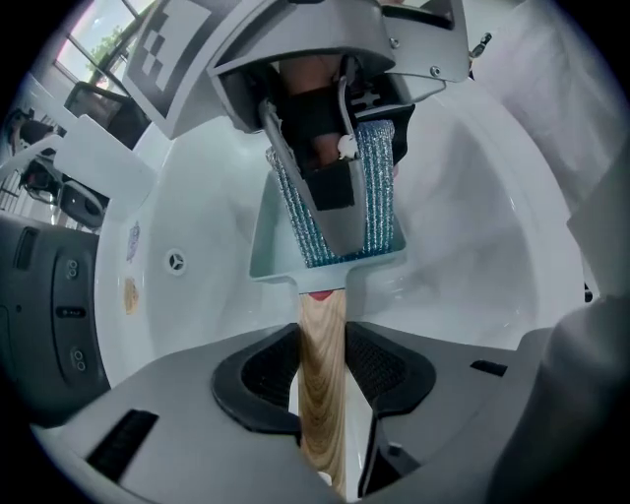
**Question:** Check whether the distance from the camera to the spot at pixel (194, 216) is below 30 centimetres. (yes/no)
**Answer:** yes

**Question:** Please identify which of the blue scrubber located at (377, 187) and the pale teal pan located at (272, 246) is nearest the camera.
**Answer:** the blue scrubber

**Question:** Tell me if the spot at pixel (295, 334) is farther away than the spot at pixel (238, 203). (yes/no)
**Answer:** no

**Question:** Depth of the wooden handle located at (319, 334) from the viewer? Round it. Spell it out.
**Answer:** ten centimetres

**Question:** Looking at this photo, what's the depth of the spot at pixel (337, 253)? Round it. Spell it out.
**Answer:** twelve centimetres

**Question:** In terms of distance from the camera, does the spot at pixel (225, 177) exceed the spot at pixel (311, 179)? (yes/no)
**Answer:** yes

